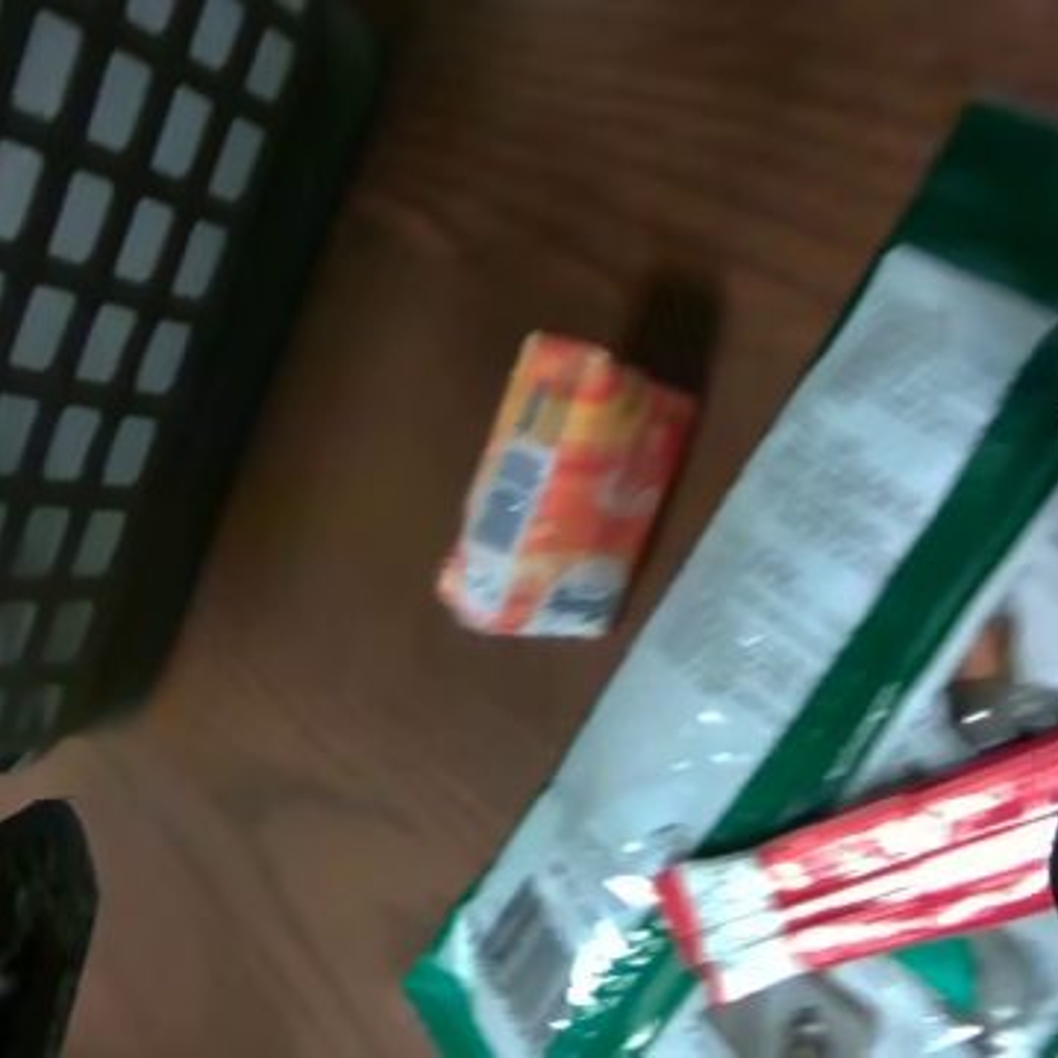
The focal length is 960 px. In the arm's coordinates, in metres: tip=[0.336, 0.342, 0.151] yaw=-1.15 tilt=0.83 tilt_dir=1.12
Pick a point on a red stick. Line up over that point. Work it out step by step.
Red stick: at (968, 836)
Spot straight below the gripper: (911, 783)
Gap right in the picture ≈ 0.010 m
Gap up in the picture ≈ -0.009 m
Picture right, in the arm's axes = (cos(yaw), sin(yaw)) = (cos(-1.15), sin(-1.15)) = (0.408, -0.913)
Picture up, in the arm's axes = (-sin(yaw), cos(yaw)) = (0.913, 0.408)
Move = gap right × picture right + gap up × picture up = 0.010 × (0.408, -0.913) + (-0.009) × (0.913, 0.408) = (-0.004, -0.013) m
New position = tip + move = (0.336, 0.342) + (-0.004, -0.013) = (0.332, 0.329) m
Distance to move = √((-0.004)² + (-0.013)²) = 0.014 m
Lined up to begin with (within 0.02 m)? 0.014 < 0.02, so yes
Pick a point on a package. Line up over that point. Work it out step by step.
Package: at (886, 501)
Spot straight below the gripper: (911, 783)
Gap right in the picture ≈ -0.006 m
Gap up in the picture ≈ 0.063 m
Picture right, in the arm's axes = (cos(yaw), sin(yaw)) = (cos(-1.15), sin(-1.15)) = (0.408, -0.913)
Picture up, in the arm's axes = (-sin(yaw), cos(yaw)) = (0.913, 0.408)
Move = gap right × picture right + gap up × picture up = -0.006 × (0.408, -0.913) + 0.063 × (0.913, 0.408) = (0.055, 0.031) m
New position = tip + move = (0.336, 0.342) + (0.055, 0.031) = (0.391, 0.373) m
Distance to move = √(0.055² + 0.031²) = 0.063 m
Lined up to begin with (within 0.02 m)? 0.063 ≥ 0.02, so no
